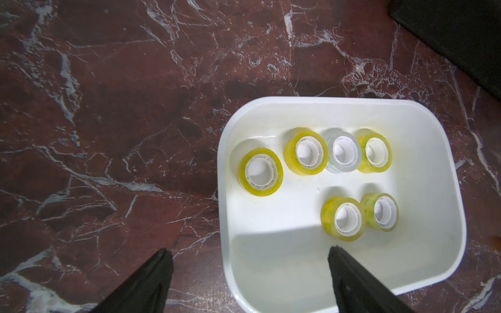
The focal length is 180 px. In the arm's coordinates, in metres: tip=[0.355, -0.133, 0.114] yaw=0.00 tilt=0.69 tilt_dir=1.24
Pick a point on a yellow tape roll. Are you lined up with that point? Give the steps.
Yellow tape roll: pixel (341, 215)
Where the gripper would land if lowered straight down: (227, 222)
Offset right in the image ≈ 0.138 m
Offset up in the image ≈ 0.002 m
Image right, in the arm's axes = (cos(yaw), sin(yaw)) = (cos(0.00), sin(0.00)) = (1.000, 0.000)
Image up, in the arm's axes = (-sin(yaw), cos(yaw)) = (0.000, 1.000)
Move = offset right * image right + offset up * image up = 0.138 * (1.000, 0.000) + 0.002 * (0.000, 1.000) = (0.138, 0.002) m
New position = tip + move = (0.355, -0.133) + (0.138, 0.002) = (0.493, -0.131) m
Length of the move = sqrt(0.138^2 + 0.002^2) = 0.138 m
Lined up (within 0.02 m)? 0.138 >= 0.02, so no
